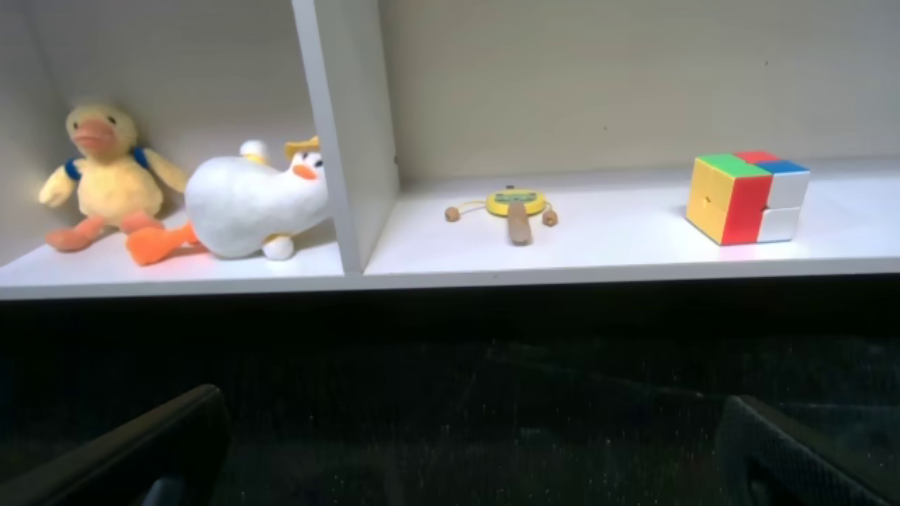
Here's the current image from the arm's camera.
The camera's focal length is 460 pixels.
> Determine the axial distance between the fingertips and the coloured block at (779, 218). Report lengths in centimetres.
22
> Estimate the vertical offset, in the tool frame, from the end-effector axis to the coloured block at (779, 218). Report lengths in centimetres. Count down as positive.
5
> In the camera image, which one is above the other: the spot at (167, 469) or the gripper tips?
The gripper tips
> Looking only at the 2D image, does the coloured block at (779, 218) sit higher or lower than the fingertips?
Higher
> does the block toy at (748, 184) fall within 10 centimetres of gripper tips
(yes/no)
No
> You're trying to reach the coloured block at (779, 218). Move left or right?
right
